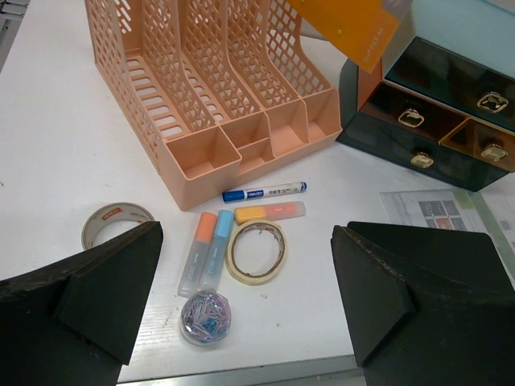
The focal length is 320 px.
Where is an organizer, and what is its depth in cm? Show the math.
Location: (213, 82)
Endpoints: (123, 111), (299, 30)
Size in pixels = √((299 - 123)² + (111 - 30)²) = 194 px
True size ≈ 33.9 cm
Distance from the camera = focal length × true size / size in pixels = 320 × 33.9 / 194 = 55.9 cm
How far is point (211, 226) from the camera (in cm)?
44.1
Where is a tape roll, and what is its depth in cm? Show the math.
Location: (263, 225)
Endpoints: (256, 220), (256, 285)
Size in pixels = 285 - 220 = 65 px
True size ≈ 9.4 cm
Distance from the camera = focal length × true size / size in pixels = 320 × 9.4 / 65 = 46.3 cm
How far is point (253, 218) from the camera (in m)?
0.468
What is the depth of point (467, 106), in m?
0.494
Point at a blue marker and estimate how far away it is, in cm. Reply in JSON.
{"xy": [294, 188], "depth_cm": 51.8}
